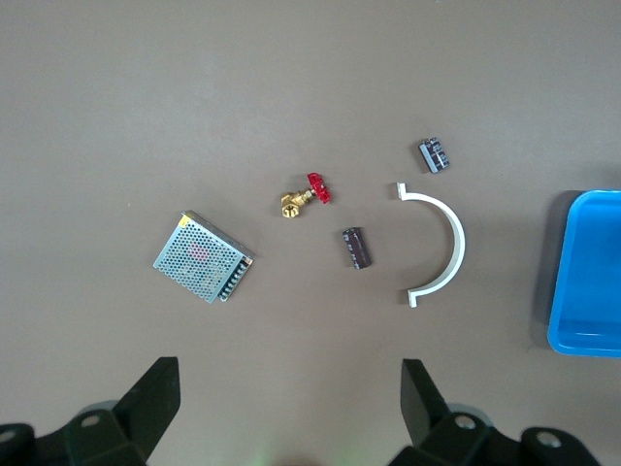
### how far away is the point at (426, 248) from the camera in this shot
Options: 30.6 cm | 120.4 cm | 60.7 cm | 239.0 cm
60.7 cm

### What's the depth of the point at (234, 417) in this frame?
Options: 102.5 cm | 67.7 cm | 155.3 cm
67.7 cm

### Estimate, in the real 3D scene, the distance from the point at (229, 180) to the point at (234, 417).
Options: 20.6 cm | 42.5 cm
42.5 cm

